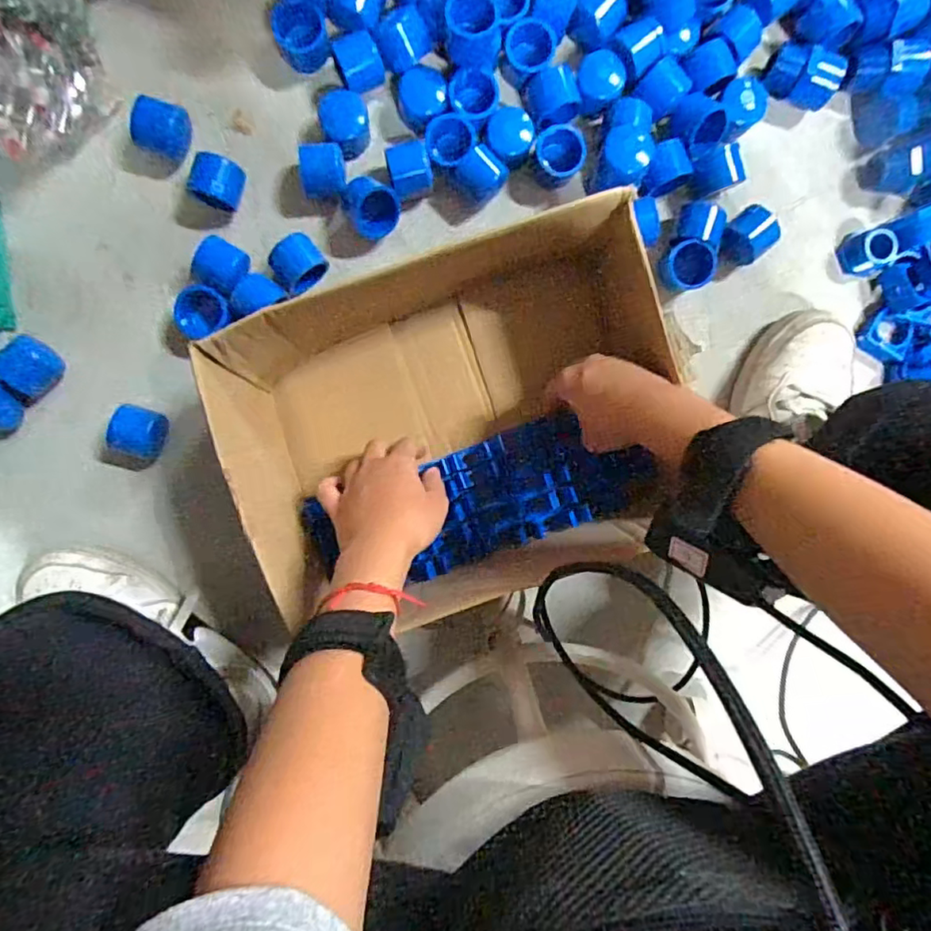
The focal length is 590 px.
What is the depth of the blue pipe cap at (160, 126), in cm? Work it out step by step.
Edge pixels: (129, 114), (191, 142)
Real size ≈ 5.1 cm
Size in pixels = √((191 - 129)² + (142 - 114)²) = 68 px
Depth = focal length · real size / size in pixels = 590 · 5.1 / 68 = 44.2 cm
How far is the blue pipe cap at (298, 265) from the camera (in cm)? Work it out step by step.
Edge pixels: (278, 241), (315, 286)
Real size ≈ 4.5 cm
Size in pixels = √((315 - 278)² + (286 - 241)²) = 58 px
Depth = focal length · real size / size in pixels = 590 · 4.5 / 58 = 45.8 cm
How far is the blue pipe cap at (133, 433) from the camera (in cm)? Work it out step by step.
Edge pixels: (107, 425), (166, 441)
Real size ≈ 4.9 cm
Size in pixels = √((166 - 107)² + (441 - 425)²) = 61 px
Depth = focal length · real size / size in pixels = 590 · 4.9 / 61 = 47.4 cm
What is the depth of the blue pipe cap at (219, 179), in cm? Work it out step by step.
Edge pixels: (189, 171), (243, 191)
Real size ≈ 4.5 cm
Size in pixels = √((243 - 189)² + (191 - 171)²) = 58 px
Depth = focal length · real size / size in pixels = 590 · 4.5 / 58 = 45.8 cm
